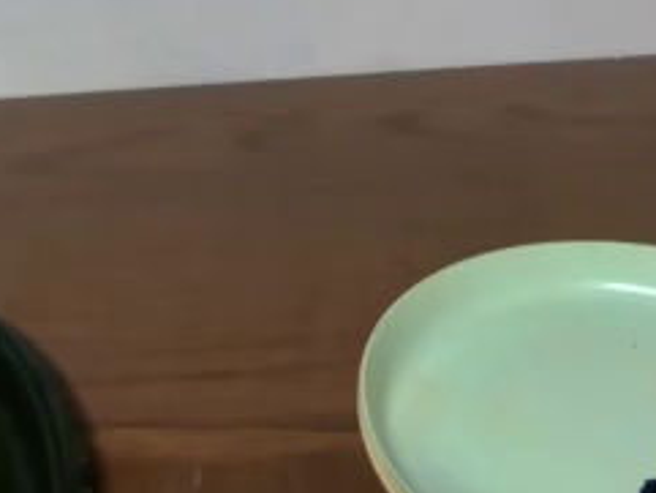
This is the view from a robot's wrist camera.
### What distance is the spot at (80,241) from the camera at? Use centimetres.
44.1 centimetres

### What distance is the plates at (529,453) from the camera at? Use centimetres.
31.8 centimetres

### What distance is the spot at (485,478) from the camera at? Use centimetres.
30.8 centimetres

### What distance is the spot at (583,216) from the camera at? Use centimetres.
45.4 centimetres

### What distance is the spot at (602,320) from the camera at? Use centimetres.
36.9 centimetres

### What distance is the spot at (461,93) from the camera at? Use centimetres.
57.8 centimetres

